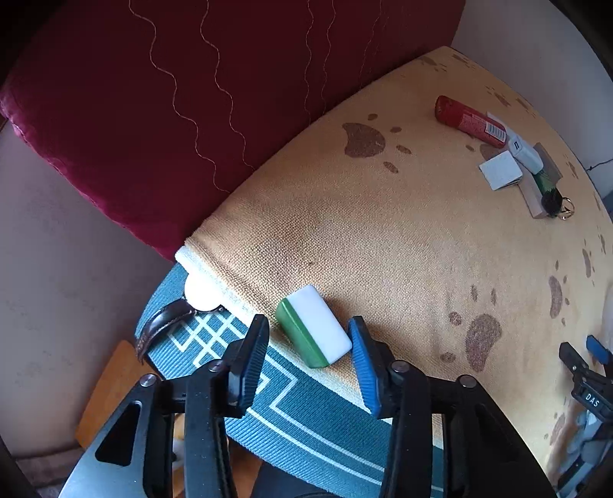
If the robot picked up the brown-strapped watch at column 172, row 322, it would carry it to the paw-print cloth at column 383, row 238 by moving it to the right in the frame.
The vertical direction in the picture that takes the paw-print cloth at column 383, row 238 to the green-and-white block at column 318, row 326 is down.
Sliding the brown-strapped watch at column 172, row 322 over to the paw-print cloth at column 383, row 238 would move it in the image in this vertical direction: up.
Taking the green-and-white block at column 318, row 326 as reference, the brown-strapped watch at column 172, row 322 appears on the left side in the photo.
